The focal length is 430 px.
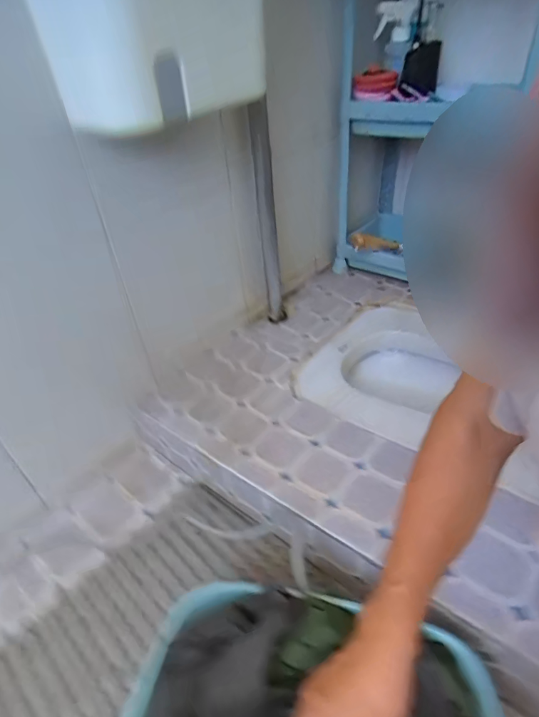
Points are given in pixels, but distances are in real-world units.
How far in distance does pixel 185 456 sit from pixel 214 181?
48.1 centimetres

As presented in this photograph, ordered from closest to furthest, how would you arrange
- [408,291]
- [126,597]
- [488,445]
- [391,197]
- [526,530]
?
[488,445] < [526,530] < [126,597] < [408,291] < [391,197]

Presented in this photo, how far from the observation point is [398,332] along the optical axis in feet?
2.969

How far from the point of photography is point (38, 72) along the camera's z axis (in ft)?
1.143

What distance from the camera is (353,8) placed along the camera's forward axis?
2.635ft

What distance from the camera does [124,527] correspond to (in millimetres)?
663

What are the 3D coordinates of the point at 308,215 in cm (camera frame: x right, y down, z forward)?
(10.1, -37.1, 112.4)

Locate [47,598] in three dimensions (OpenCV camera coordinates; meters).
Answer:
(-0.306, 0.332, 0.587)

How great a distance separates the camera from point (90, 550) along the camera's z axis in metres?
0.633

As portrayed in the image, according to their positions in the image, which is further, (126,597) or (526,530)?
(126,597)

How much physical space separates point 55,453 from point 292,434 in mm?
408

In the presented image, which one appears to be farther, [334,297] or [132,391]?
[334,297]

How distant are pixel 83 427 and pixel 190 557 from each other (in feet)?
1.007

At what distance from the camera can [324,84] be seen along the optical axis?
86.3cm

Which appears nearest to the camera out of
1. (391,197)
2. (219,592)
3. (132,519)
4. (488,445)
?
(488,445)

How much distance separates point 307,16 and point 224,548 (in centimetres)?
84.5

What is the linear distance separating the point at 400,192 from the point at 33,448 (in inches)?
42.91

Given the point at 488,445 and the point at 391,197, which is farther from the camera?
the point at 391,197

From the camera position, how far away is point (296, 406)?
717 millimetres

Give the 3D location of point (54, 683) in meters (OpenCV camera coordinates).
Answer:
(-0.256, 0.389, 0.506)

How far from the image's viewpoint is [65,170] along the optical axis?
535 millimetres

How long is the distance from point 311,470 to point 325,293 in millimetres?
516

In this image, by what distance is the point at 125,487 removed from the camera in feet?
2.334
